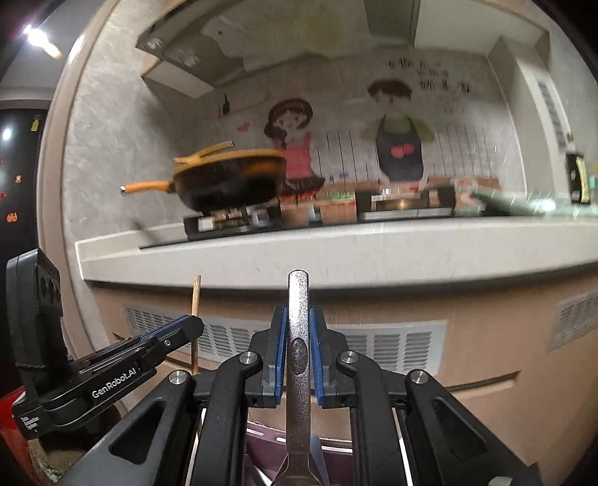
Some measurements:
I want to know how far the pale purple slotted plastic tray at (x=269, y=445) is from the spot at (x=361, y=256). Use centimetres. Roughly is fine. About 25 cm apart.
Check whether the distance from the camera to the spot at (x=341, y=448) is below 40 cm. yes
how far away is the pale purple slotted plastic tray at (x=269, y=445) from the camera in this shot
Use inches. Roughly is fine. The pale purple slotted plastic tray at (x=269, y=445) sits about 8 in away.
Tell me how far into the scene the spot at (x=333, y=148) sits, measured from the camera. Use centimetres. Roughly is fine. About 74 cm.
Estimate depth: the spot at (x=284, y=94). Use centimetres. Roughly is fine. Somewhere near 75 cm.
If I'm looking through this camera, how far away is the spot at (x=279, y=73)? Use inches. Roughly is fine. Close to 29 in.
